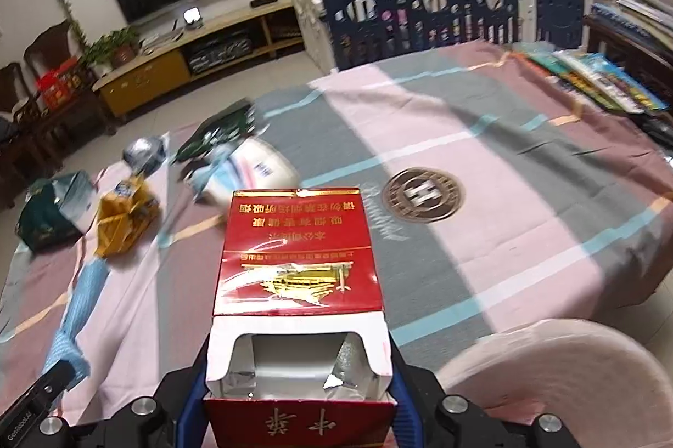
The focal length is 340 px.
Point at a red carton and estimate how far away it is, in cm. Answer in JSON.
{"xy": [298, 293], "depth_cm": 10.6}
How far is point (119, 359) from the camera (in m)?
0.288
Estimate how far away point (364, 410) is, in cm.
8.5
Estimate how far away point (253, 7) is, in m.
1.904
